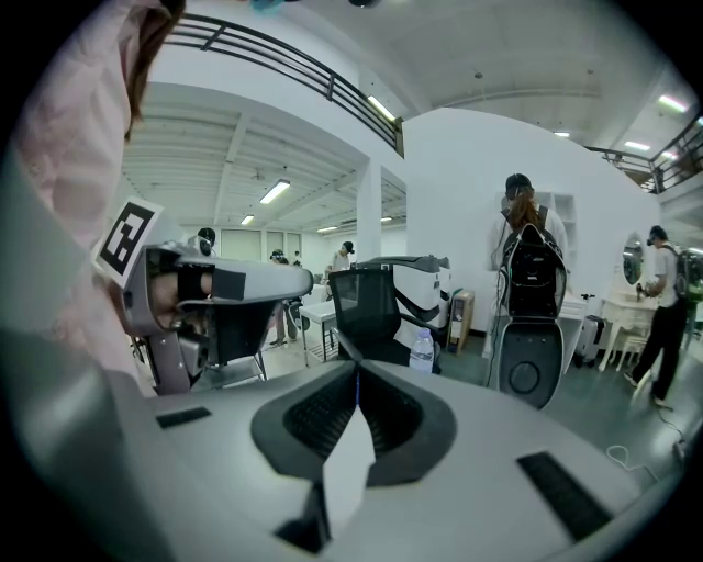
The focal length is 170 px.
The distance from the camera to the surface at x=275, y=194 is 259.0 cm.
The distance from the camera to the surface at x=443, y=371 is 133.1 cm.
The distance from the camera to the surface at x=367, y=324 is 104.6 cm.
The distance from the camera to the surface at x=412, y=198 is 241.2 cm.
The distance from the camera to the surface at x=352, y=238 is 526.1 cm.
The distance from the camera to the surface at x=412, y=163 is 231.5 cm.
